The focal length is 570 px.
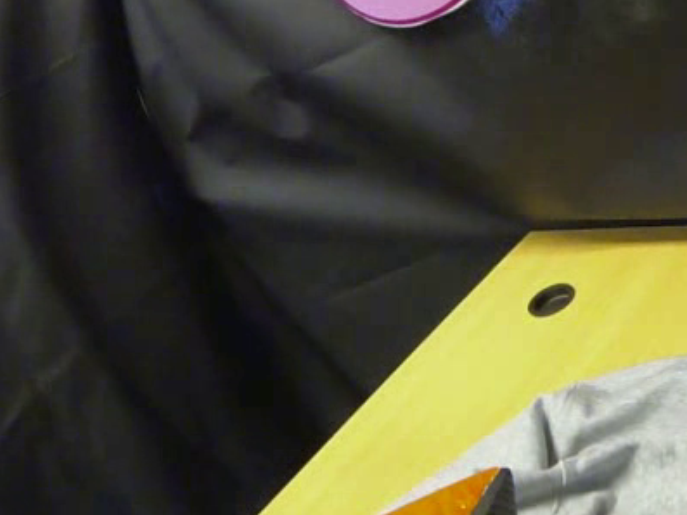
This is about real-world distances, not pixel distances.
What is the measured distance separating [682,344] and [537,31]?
33.6 cm

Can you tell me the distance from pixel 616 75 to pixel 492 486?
0.418m

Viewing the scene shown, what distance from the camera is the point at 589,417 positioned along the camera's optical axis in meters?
0.354

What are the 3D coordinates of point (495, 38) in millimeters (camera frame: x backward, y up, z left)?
(-472, 232, -125)

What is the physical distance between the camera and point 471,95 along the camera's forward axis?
1.766 feet

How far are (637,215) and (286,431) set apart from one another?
624 millimetres

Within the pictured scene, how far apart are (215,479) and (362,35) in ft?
2.235

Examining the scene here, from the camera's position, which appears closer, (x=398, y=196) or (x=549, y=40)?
(x=549, y=40)

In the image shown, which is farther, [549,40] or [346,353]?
[346,353]

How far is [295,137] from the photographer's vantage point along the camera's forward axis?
73.5cm

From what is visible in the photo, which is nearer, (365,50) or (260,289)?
(365,50)

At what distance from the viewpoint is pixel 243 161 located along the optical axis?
2.658 feet

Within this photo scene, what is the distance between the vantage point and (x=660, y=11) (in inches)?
13.45

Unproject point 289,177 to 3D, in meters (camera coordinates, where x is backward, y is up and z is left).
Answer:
(-0.768, 0.120, 0.080)

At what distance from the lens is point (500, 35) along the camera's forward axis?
1.525 feet

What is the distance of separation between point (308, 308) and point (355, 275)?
0.127 metres

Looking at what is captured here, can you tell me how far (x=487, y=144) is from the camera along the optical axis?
57.2cm

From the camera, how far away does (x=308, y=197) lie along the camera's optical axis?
0.761m

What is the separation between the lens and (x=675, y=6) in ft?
1.081

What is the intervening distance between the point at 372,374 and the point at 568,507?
0.574m

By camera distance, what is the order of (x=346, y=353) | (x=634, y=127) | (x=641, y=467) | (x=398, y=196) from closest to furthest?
(x=641, y=467)
(x=634, y=127)
(x=398, y=196)
(x=346, y=353)

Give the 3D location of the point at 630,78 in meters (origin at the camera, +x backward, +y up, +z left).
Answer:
(-0.402, 0.177, -0.231)

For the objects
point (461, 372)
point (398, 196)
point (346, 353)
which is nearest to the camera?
point (461, 372)
